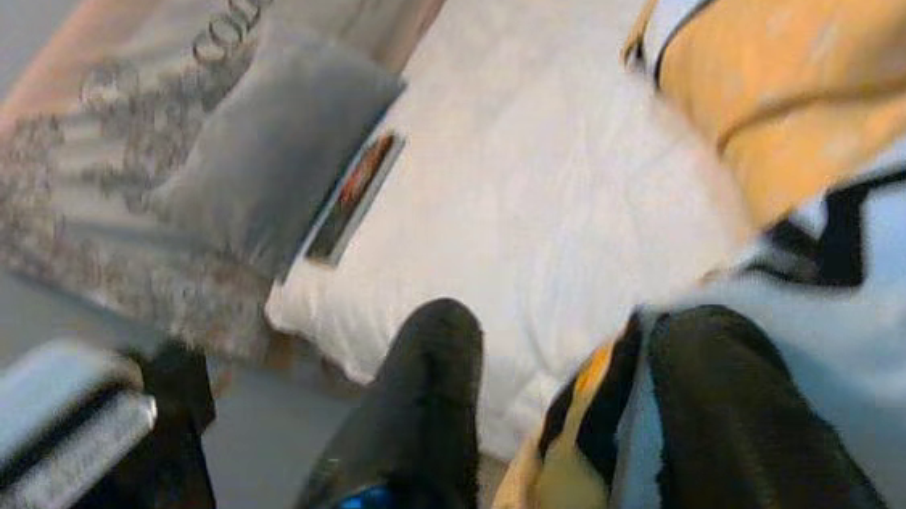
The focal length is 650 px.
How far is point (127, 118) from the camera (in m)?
1.059
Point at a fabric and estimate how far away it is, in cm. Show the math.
Pixel: (277, 145)
Endpoints: (209, 245), (337, 44)
Apparent size = sqrt((337 - 209)^2 + (245 - 44)^2) = 238 px
Actual size: about 38.9 cm
Distance = focal length * actual size / apparent size = 650 * 38.9 / 238 = 106.2 cm
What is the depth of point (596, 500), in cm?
10.3
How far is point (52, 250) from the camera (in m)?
1.032
